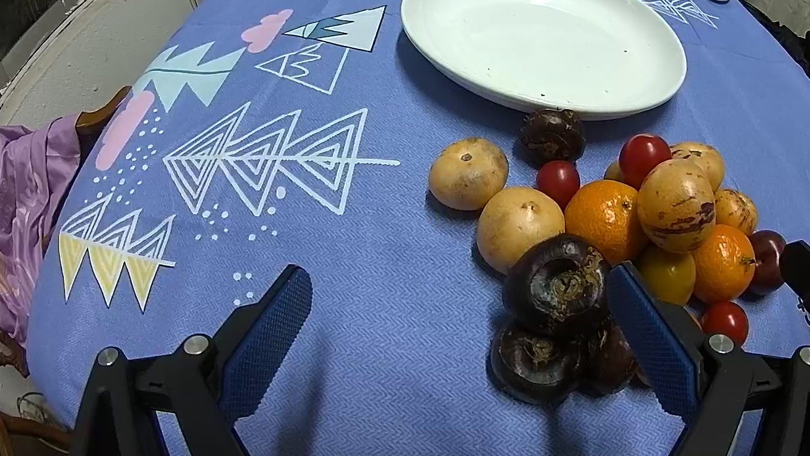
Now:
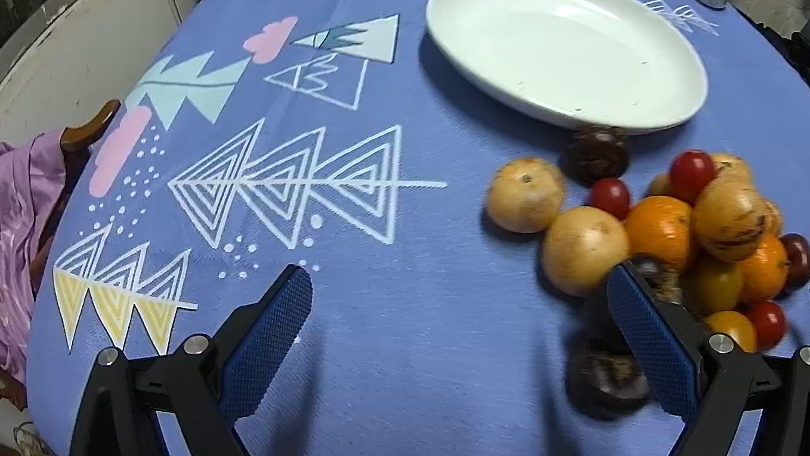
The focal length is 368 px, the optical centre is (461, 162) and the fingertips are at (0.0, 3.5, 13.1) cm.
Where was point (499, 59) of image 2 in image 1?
[469, 47]
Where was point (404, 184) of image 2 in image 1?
[362, 161]
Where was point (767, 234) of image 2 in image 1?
[730, 228]
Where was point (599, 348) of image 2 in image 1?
[519, 328]
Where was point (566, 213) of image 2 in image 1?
[501, 192]
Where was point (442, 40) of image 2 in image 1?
[412, 29]
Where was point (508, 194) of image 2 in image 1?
[444, 171]
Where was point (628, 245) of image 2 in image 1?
[562, 226]
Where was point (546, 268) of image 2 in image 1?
[478, 245]
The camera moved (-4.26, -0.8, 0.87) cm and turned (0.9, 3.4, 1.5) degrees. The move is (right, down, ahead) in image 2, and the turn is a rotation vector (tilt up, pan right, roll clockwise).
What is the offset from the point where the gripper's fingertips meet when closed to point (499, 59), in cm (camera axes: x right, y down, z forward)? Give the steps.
Match in image 1: (469, 47)
Lens distortion: small
With the camera's turn undone = (469, 47) rotated by (-0.9, -3.4, -1.5) degrees = (444, 53)
Parallax in x = 444 - 499 = -55 px
Pixels from centre = 444 - 461 = -17 px
Depth = (focal length * move right - pixels from centre * move ahead) / parallax = (368 * (-4.26) - (-17) * 0.87) / (-55) = (-1567.68 - (-14.79)) / (-55) = -1552.89 / (-55) = 28.2 cm
Right of the camera ~ 3.0 cm
Down from the camera ~ -8.1 cm
From the fingertips = (right, down, depth) - fingertips = (3.0, -8.1, 28.2) - (0.0, 3.5, 13.1) = (3.0, -11.6, 15.1) cm
Would the fingertips close on that exact spot? no
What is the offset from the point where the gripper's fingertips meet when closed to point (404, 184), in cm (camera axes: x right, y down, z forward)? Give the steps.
Match in image 1: (362, 161)
Lens distortion: small
With the camera's turn undone = (362, 161) rotated by (-0.9, -3.4, -1.5) degrees = (338, 170)
Parallax in x = 338 - 404 = -66 px
Pixels from centre = 338 - 461 = -123 px
Depth = (focal length * move right - pixels from centre * move ahead) / parallax = (368 * (-4.26) - (-123) * 0.87) / (-66) = (-1567.68 - (-107.01)) / (-66) = -1460.67 / (-66) = 22.1 cm
Right of the camera = (x - centre x) * depth / focal length = (404 - 461) * 22.1 / 368 = -3.4 cm
Down from the camera = (y - centre y) * depth / focal length = (184 - 162) * 22.1 / 368 = 1.3 cm
From the fingertips = (right, down, depth) - fingertips = (-3.4, 1.3, 22.1) - (0.0, 3.5, 13.1) = (-3.4, -2.2, 9.0) cm
Would the fingertips close on that exact spot? no
